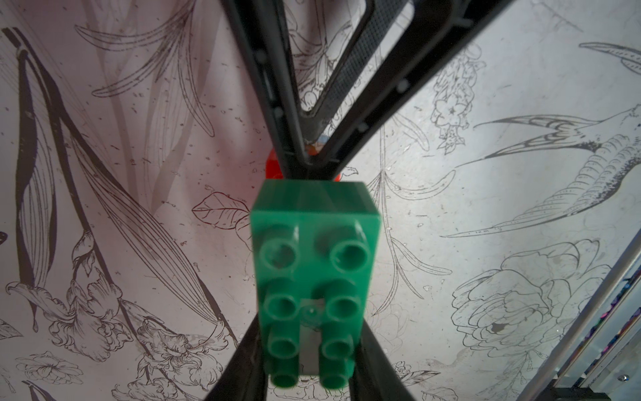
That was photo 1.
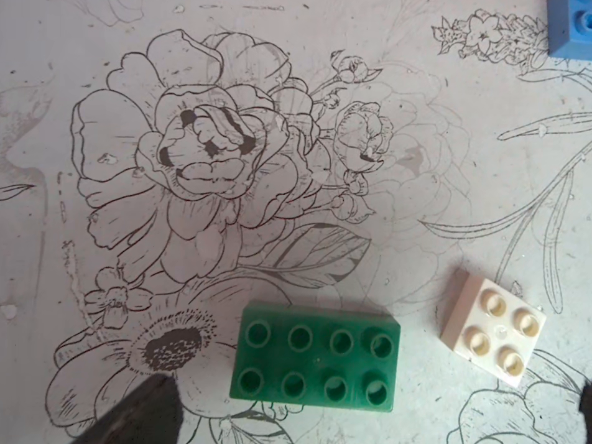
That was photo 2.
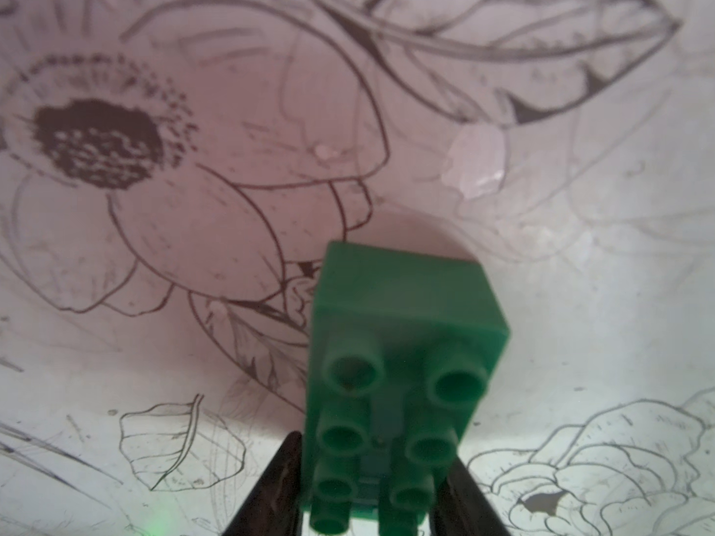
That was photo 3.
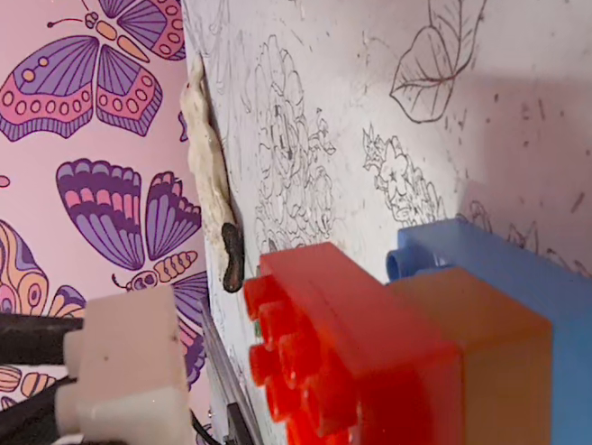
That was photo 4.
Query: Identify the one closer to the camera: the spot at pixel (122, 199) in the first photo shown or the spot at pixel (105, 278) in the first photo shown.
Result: the spot at pixel (122, 199) in the first photo shown
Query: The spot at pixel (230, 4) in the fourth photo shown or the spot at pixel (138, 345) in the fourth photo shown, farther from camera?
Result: the spot at pixel (230, 4) in the fourth photo shown
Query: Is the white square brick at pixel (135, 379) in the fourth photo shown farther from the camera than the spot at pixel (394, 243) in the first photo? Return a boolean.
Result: false
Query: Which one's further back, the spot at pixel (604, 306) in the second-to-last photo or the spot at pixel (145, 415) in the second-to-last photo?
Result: the spot at pixel (145, 415) in the second-to-last photo
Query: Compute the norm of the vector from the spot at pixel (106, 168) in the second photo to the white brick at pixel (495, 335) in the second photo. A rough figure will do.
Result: 7 inches
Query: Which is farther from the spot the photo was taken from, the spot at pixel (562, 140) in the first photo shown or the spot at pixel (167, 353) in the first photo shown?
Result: the spot at pixel (167, 353) in the first photo shown
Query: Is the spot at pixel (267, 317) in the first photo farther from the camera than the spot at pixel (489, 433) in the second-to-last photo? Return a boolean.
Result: false
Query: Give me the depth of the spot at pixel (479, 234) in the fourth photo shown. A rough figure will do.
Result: 6 inches
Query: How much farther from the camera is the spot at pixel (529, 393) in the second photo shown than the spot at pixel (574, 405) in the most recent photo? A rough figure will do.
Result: 3 inches
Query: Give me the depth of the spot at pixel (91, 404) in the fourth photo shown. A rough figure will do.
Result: 5 inches
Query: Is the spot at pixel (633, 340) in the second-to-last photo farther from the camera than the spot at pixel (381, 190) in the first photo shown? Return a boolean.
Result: false
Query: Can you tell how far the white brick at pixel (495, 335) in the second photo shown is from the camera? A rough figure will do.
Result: 7 inches
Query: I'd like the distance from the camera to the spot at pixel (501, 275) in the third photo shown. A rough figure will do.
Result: 3 inches
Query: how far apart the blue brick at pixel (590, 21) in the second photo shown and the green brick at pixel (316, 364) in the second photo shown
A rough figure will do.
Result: 8 inches
